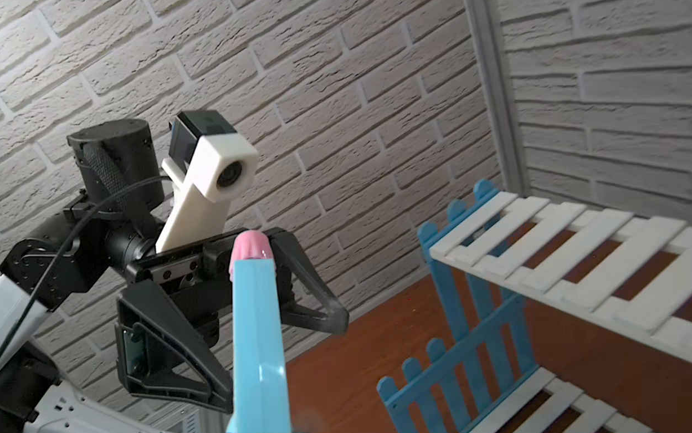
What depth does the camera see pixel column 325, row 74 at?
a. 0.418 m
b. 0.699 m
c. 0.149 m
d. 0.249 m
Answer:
b
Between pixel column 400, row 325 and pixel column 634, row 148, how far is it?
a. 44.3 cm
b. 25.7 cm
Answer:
a
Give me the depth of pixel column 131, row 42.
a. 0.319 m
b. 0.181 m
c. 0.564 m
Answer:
c
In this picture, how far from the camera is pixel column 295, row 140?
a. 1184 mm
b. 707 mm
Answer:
b
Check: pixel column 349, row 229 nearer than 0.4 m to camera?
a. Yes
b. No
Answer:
b
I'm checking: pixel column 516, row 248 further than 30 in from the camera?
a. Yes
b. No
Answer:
b
